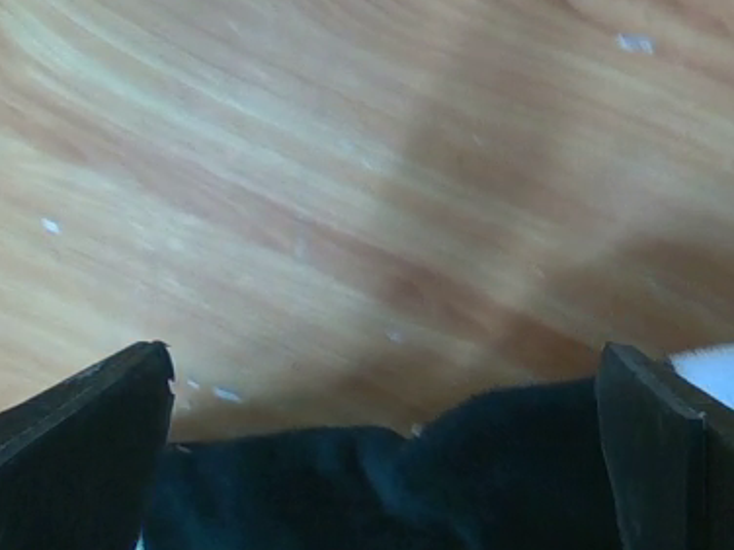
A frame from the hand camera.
[INFO] depth at the spot at (264, 32): 22.4 centimeters
[INFO] viewer distance to the spot at (619, 201): 22.5 centimeters
[INFO] sensor-to-spot at (96, 248) distance: 24.7 centimeters
[INFO] distance between the spot at (627, 131) and the spot at (334, 525): 12.6 centimeters
[INFO] the spot at (717, 121) distance from lens: 21.6 centimeters
[INFO] the spot at (414, 47) ↔ the spot at (96, 248) distance: 10.8 centimeters
[INFO] the spot at (414, 47) camera depth: 22.0 centimeters
